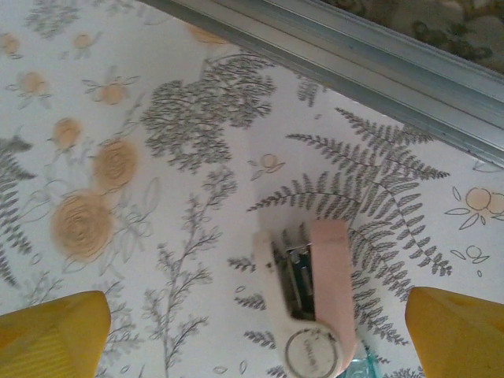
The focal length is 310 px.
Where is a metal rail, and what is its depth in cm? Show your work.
Location: (354, 59)
Opposite edges: (322, 82), (353, 15)
Span in the image = √((353 − 322)² + (82 − 15)²) = 74 px
True span ≈ 3.9 cm
Distance = focal length × true span ÷ span in the image = 310 × 3.9 ÷ 74 = 16.3 cm
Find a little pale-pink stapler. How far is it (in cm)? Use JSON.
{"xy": [315, 292], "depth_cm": 12.8}
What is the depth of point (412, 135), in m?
0.15
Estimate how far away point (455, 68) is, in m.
0.15
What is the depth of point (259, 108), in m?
0.16
